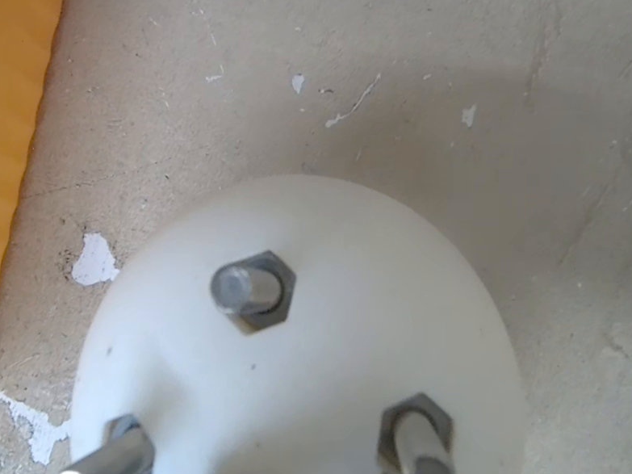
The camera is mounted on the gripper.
**Question:** Find the distance between pixel column 542, row 44 and the camera.
**Answer:** roughly 22.3 centimetres

**Question:** Does the camera see pixel column 177, row 396 from a shorter distance than pixel column 278, row 90?
**Answer:** yes

**Question:** how far pixel column 552, row 103 from pixel column 542, row 44
**Answer:** roughly 2.3 centimetres

**Question:** Where along the depth axis is pixel column 358, row 384, counting from the camera?
**Answer:** roughly 10.4 centimetres

**Question:** Is pixel column 358, row 59 or is pixel column 334, row 389 the farther one from the camera?
**Answer:** pixel column 358, row 59

**Question:** camera to pixel column 552, row 103 distance pls
**Answer:** roughly 22.1 centimetres

